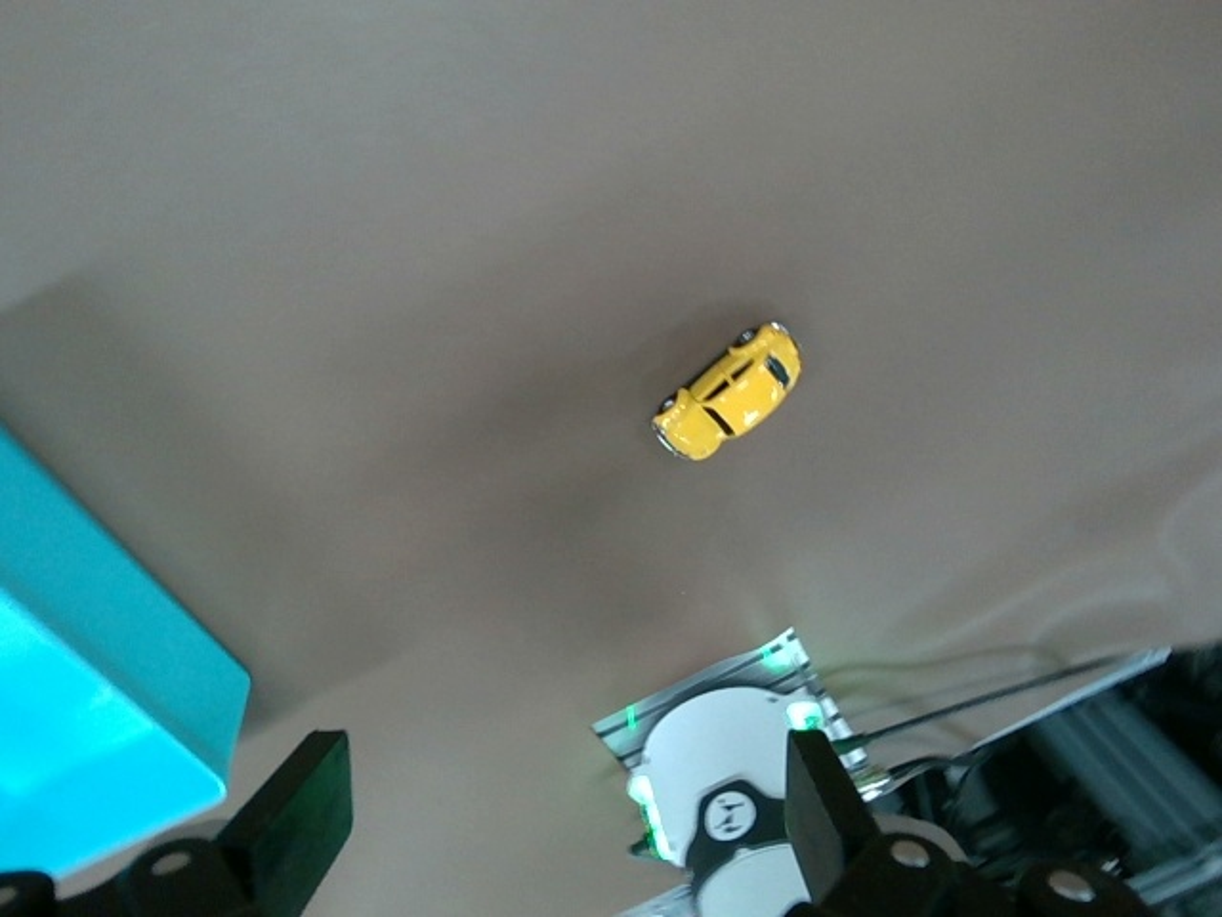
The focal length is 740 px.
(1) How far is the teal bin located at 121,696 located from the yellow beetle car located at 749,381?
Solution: about 0.427 m
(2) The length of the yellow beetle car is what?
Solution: about 0.111 m
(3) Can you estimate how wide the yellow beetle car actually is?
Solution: about 0.049 m
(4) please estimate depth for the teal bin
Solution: about 0.433 m
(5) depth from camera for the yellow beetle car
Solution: about 0.479 m
